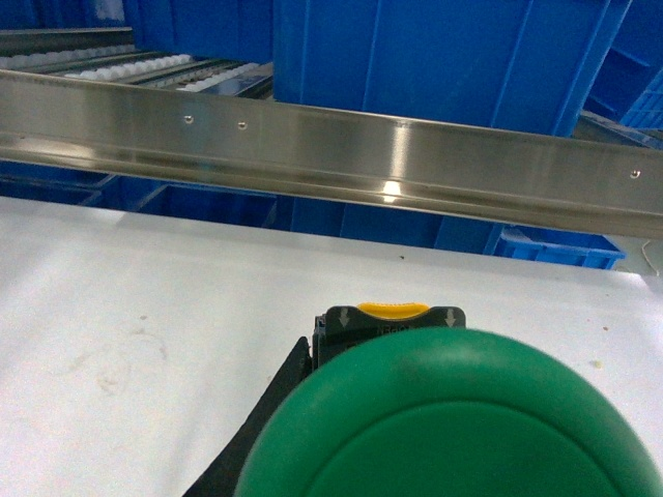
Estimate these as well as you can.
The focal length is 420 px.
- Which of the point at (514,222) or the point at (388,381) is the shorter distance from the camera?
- The point at (388,381) is closest.
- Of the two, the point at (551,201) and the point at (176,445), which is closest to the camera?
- Looks like the point at (176,445).
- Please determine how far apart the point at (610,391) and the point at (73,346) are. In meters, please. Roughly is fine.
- Roughly 0.51 m in a straight line.
